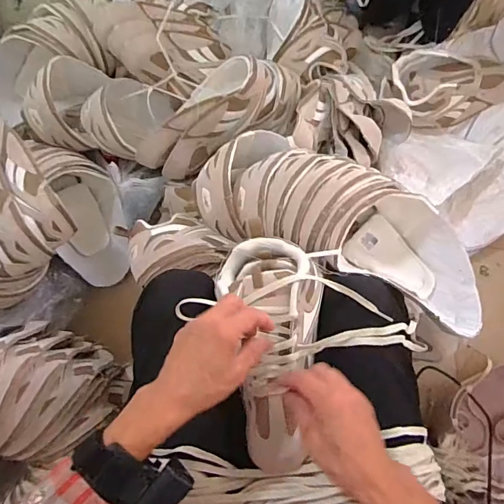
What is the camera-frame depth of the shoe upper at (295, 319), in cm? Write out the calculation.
Opposite edges: (269, 237), (269, 472)
True size across the line of sight ≈ 26.3 cm
Size in the image = 472 - 237 = 235 px
Focal length ≈ 430 px
Depth = focal length * true size / size in the image = 430 * 26.3 / 235 = 48.1 cm
